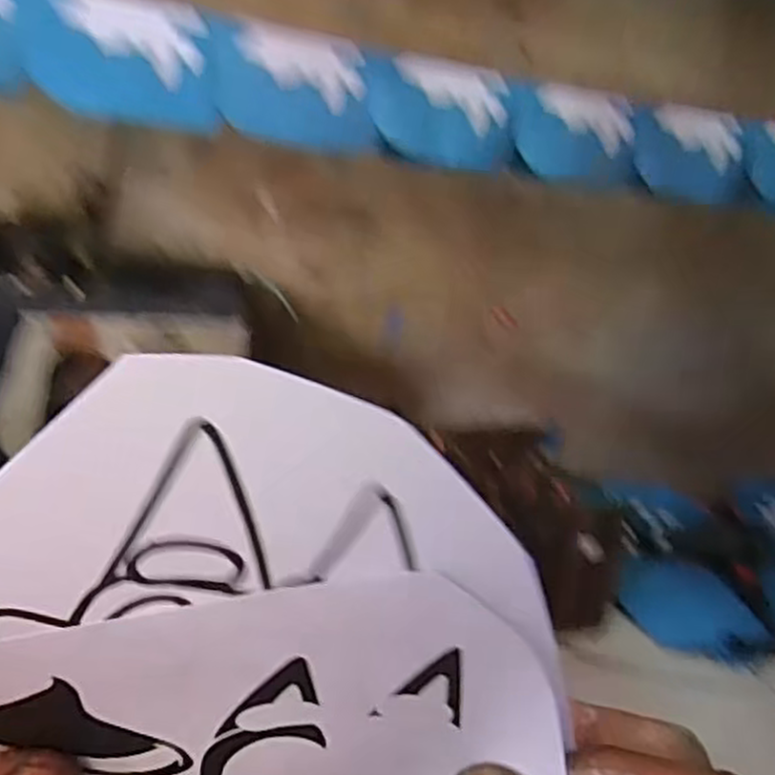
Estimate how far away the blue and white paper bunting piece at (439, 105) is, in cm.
89.3
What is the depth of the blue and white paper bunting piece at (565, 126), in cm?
95.7
